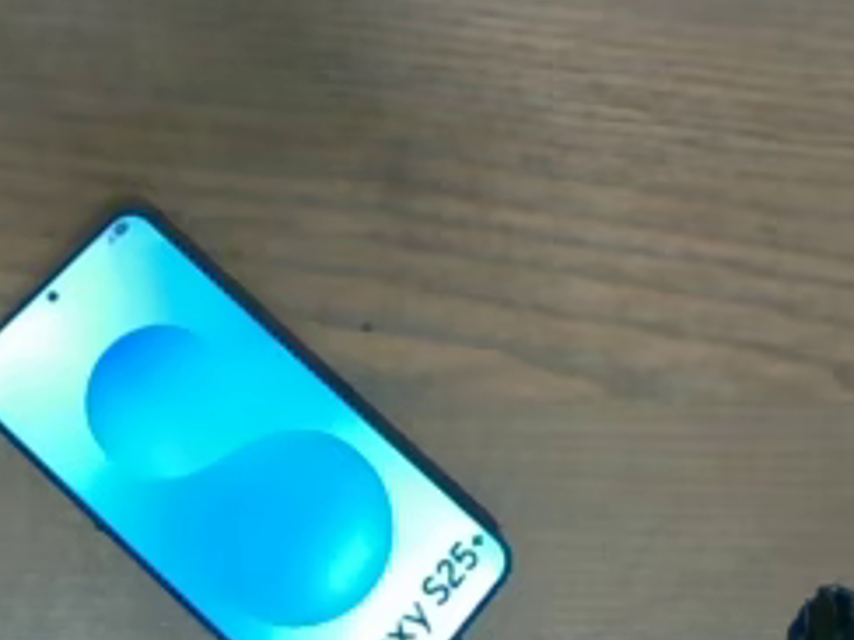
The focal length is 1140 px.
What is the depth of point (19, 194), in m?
0.349
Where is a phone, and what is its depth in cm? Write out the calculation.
Position in the image: (295, 519)
Opposite edges: (152, 567), (332, 376)
Size in the image = √((332 − 152)² + (567 − 376)²) = 262 px
Physical size ≈ 7.4 cm
Distance from the camera = focal length × physical size ÷ size in the image = 1140 × 7.4 ÷ 262 = 32.2 cm
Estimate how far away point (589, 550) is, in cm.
34.2
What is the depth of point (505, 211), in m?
0.370
